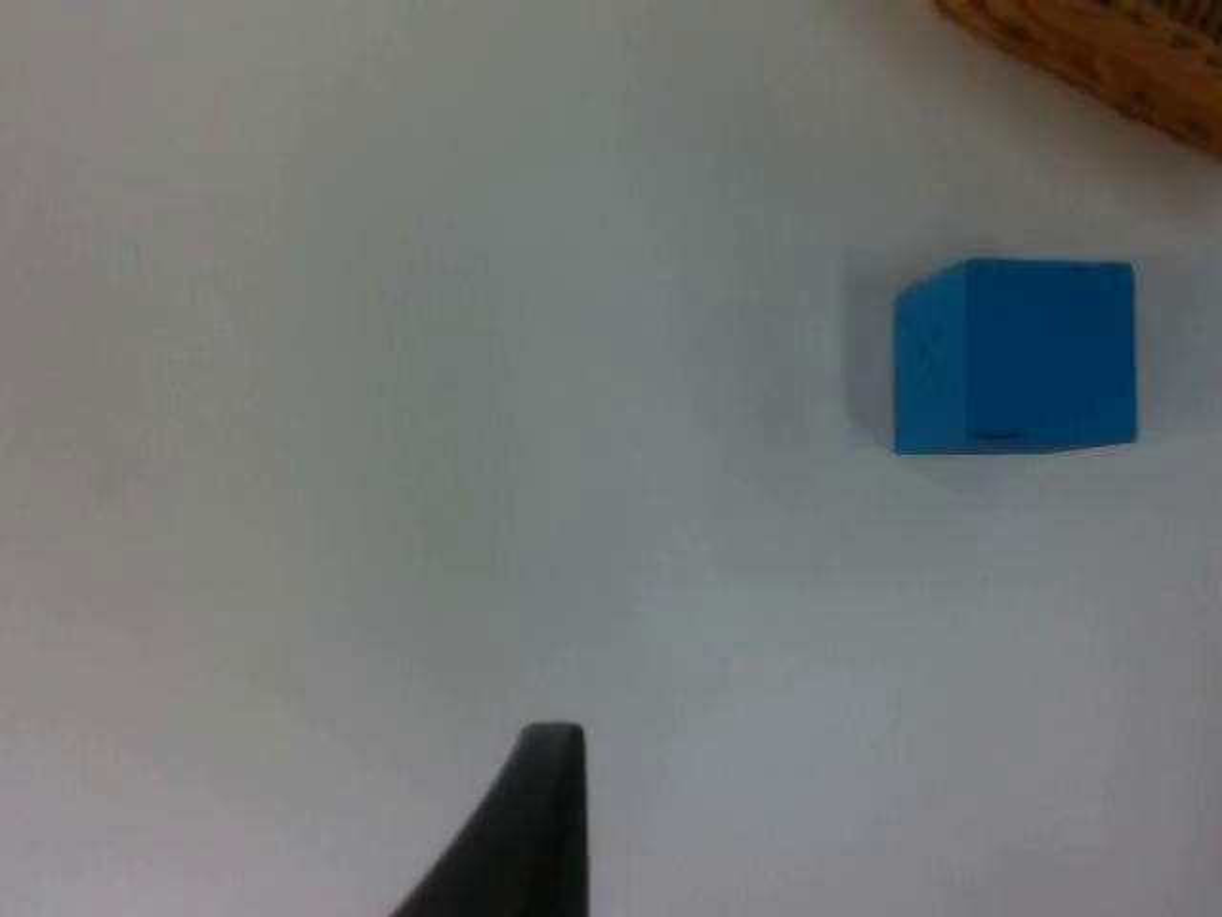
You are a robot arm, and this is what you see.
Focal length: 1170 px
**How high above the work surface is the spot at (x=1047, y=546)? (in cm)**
0.0

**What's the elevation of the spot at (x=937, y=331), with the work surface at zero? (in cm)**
3.2

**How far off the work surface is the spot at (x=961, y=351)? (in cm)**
4.6

